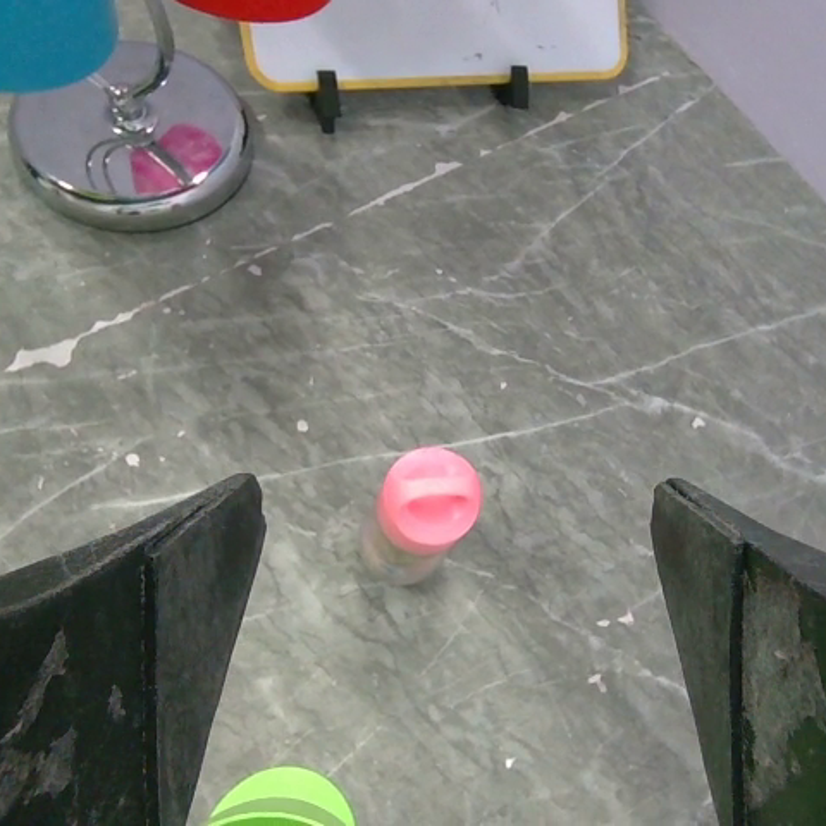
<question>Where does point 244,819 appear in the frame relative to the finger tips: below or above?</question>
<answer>below</answer>
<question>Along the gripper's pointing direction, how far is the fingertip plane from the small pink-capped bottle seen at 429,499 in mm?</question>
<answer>63 mm</answer>
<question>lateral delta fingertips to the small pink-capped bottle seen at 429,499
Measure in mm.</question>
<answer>19 mm to the left</answer>
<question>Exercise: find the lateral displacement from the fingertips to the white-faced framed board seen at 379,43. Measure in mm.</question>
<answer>72 mm to the left</answer>
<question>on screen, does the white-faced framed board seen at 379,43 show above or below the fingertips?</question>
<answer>above</answer>
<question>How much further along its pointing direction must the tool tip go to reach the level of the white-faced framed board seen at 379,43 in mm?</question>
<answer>424 mm</answer>
